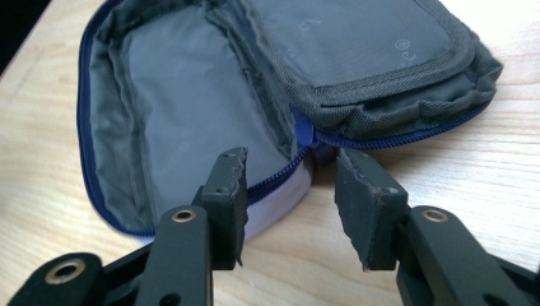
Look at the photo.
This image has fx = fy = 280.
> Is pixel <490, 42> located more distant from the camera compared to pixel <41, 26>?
No
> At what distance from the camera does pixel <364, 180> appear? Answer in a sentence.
Along the camera's viewing axis, pixel <364, 180> is 7.7 centimetres out.
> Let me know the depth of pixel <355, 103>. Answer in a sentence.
Looking through the camera, pixel <355, 103> is about 10.8 centimetres away.
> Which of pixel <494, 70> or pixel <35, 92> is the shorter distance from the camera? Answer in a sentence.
In this photo, of pixel <494, 70> and pixel <35, 92>, the one closer to the camera is pixel <494, 70>.
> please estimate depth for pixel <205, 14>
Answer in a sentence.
The distance from the camera to pixel <205, 14> is 23.0 centimetres.
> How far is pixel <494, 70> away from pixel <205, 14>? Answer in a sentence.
The real-world distance between pixel <494, 70> and pixel <205, 14> is approximately 20.4 centimetres.
